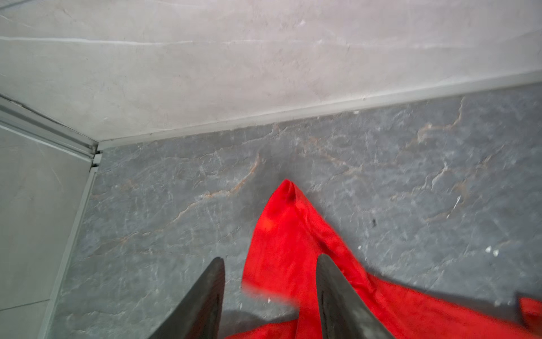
What's the horizontal offset of the red cloth at pixel (294, 236) from the tool tip in this view?
[A] left by 4 cm
[B] right by 4 cm
B
Quick check: fingertips to the red cloth at pixel (294, 236), along the approach axis, how far?
[A] 14 cm
[B] 9 cm
A
